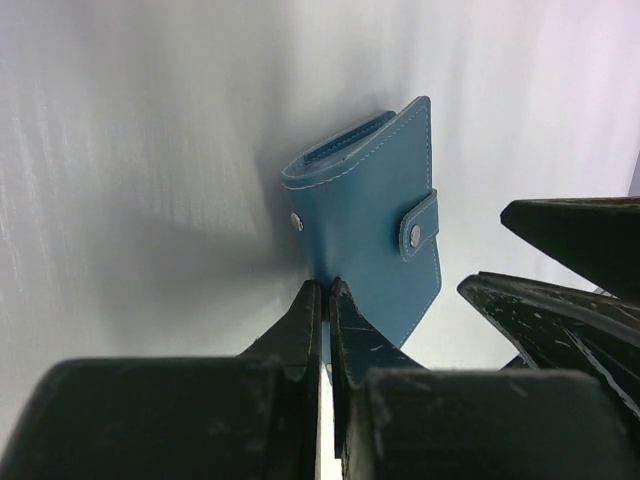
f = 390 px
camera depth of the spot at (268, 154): 13 cm
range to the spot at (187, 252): 12 cm
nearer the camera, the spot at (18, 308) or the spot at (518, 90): the spot at (18, 308)
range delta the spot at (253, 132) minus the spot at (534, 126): -15 cm
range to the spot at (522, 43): 24 cm
